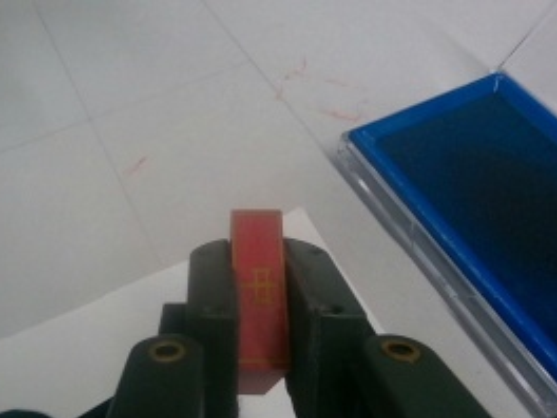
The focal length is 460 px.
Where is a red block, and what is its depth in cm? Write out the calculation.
Position in the image: (256, 224)
Endpoints: (255, 209), (265, 392)
Span in the image = √((265 - 255)² + (392 - 209)²) = 183 px
Actual span ≈ 4.0 cm
Distance from the camera = focal length × actual span / span in the image = 460 × 4.0 / 183 = 10.1 cm
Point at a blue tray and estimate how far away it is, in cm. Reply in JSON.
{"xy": [543, 222], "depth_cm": 17.1}
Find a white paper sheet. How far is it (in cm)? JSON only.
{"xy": [49, 370], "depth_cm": 16.9}
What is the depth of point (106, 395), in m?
0.164
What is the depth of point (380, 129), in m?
0.197
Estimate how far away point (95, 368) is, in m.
0.169
